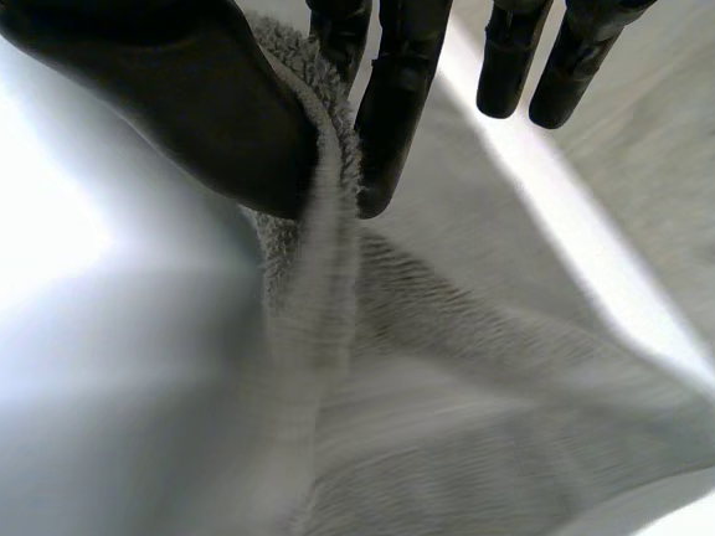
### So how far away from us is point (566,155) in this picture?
Close to 26.2 inches.

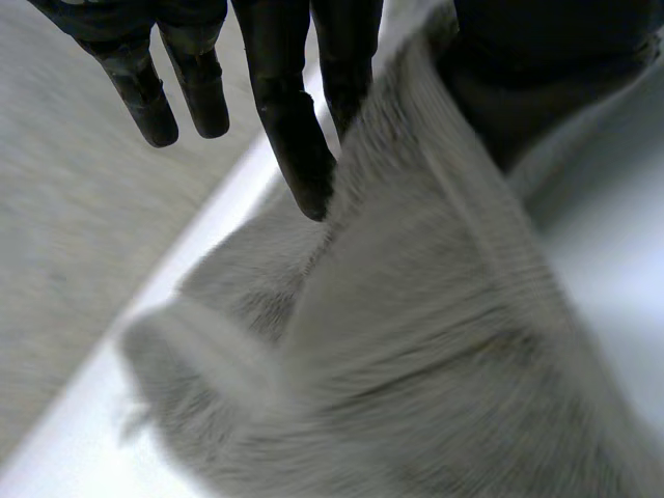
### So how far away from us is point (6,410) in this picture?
Close to 20.5 inches.

